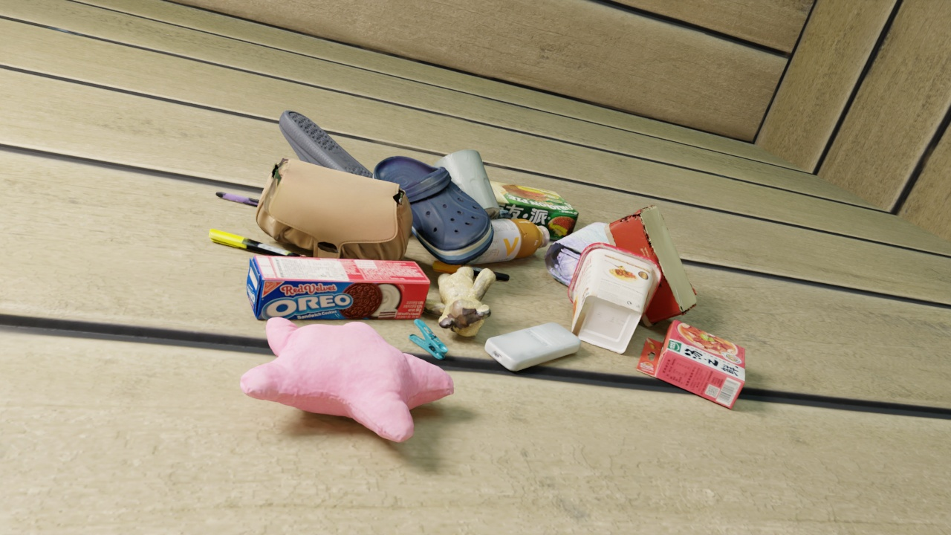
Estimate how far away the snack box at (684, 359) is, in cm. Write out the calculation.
Edge pixels: (646, 341), (745, 383)
Real span ≈ 14.3 cm
Span in pixels = √((745 − 646)² + (383 − 341)²) = 108 px
Focal length ≈ 680 px
Distance from the camera = focal length × real span / span in pixels = 680 × 14.3 / 108 = 90.0 cm
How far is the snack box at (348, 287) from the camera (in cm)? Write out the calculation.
Edge pixels: (246, 285), (427, 293)
Real span ≈ 21.5 cm
Span in pixels = √((427 − 246)² + (293 − 285)²) = 181 px
Distance from the camera = focal length × real span / span in pixels = 680 × 21.5 / 181 = 80.8 cm
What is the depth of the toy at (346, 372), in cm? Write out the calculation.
Edge pixels: (265, 330), (453, 390)
Real span ≈ 19.0 cm
Span in pixels = √((453 − 265)² + (390 − 330)²) = 197 px
Distance from the camera = focal length × real span / span in pixels = 680 × 19.0 / 197 = 65.6 cm
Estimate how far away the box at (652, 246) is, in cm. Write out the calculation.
Edge pixels: (633, 214), (673, 317)
Real span ≈ 16.7 cm
Span in pixels = √((673 − 633)² + (317 − 214)²) = 110 px
Distance from the camera = focal length × real span / span in pixels = 680 × 16.7 / 110 = 103.2 cm
